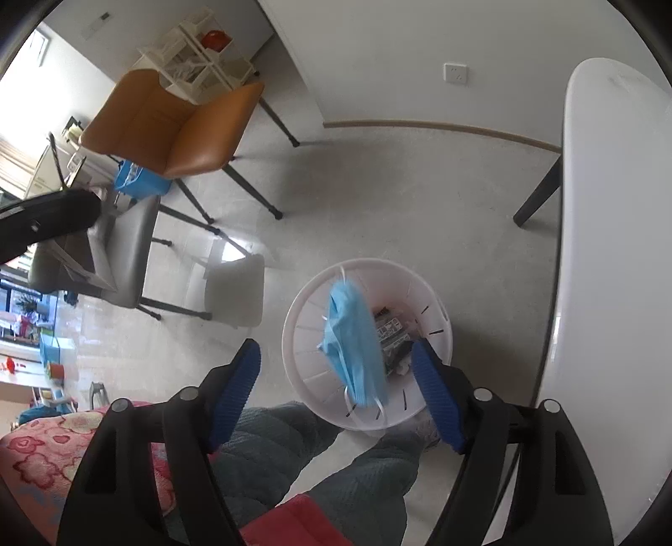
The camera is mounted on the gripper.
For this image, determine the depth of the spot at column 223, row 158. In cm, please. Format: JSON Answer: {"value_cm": 70.1}
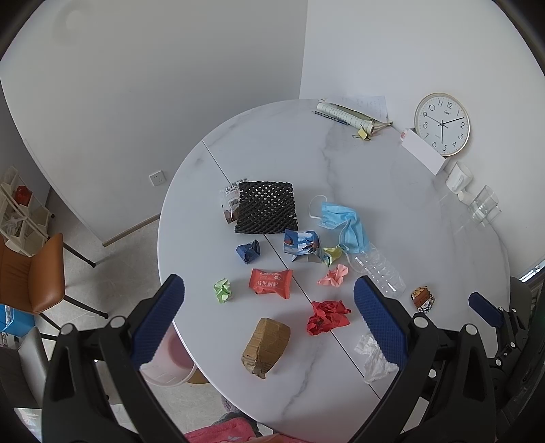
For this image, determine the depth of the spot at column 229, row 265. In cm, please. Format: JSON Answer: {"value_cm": 40.0}
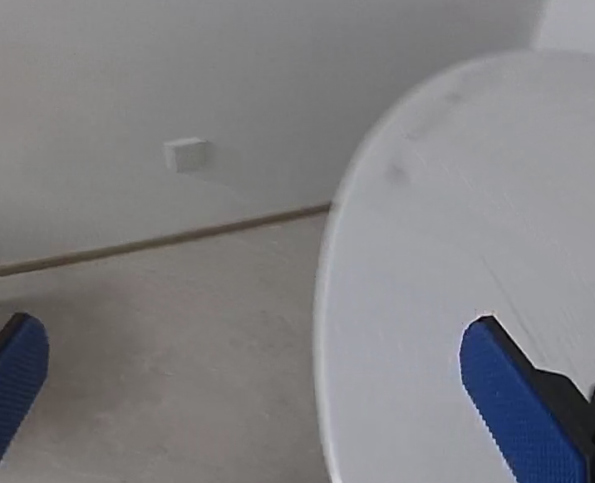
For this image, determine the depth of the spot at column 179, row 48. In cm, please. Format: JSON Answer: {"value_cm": 102.0}
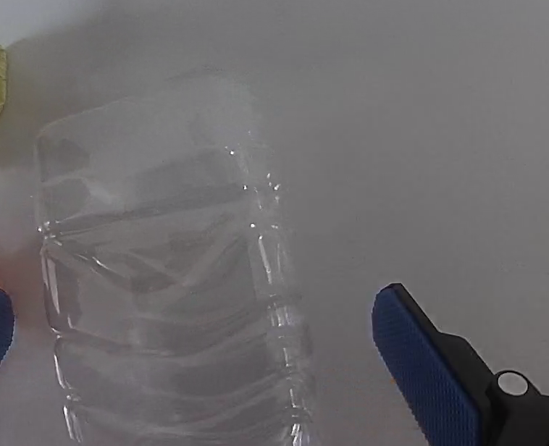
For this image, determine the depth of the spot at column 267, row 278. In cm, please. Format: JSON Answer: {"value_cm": 13.7}
